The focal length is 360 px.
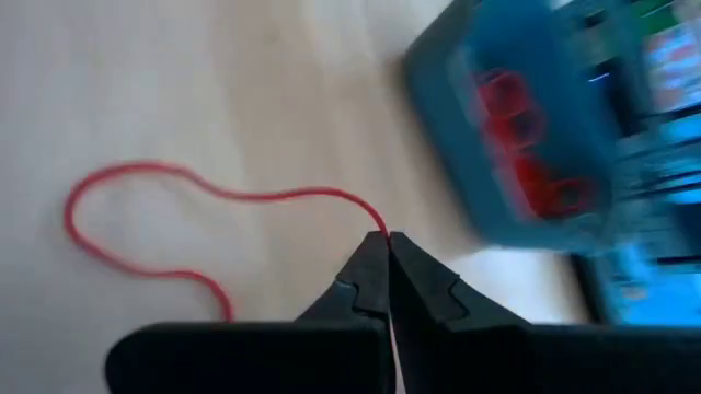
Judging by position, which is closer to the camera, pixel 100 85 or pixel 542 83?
pixel 100 85

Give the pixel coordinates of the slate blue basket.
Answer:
[515,142]

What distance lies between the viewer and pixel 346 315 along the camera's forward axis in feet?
0.199

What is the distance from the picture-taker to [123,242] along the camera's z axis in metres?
0.112

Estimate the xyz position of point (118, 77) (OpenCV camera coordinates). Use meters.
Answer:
(-0.079, -0.041, 0.121)

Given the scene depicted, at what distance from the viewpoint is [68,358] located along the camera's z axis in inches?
3.87

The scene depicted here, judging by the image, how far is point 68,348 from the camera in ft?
0.325

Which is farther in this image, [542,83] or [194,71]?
[542,83]

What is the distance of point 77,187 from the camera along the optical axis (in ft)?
0.353

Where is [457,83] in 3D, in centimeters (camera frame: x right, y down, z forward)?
(5.5, -5.7, 18.1)

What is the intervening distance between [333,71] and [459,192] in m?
0.103

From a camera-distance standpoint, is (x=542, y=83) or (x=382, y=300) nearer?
(x=382, y=300)

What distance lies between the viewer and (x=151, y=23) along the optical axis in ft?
0.430

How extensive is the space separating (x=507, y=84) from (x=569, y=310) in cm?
18.2

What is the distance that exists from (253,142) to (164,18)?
0.057 metres

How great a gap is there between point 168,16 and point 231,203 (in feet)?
0.248

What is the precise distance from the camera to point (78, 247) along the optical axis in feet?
0.345

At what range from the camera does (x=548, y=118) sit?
25.3cm
